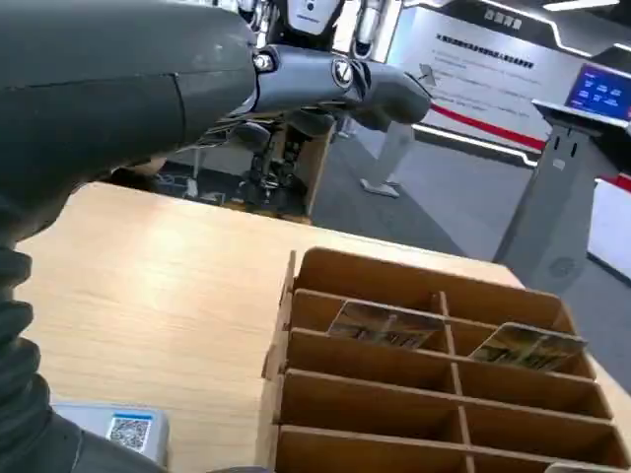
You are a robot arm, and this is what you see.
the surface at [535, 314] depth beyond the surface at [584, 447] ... 0.046m
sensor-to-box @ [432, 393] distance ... 0.222m
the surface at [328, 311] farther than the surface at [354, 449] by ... 0.048m
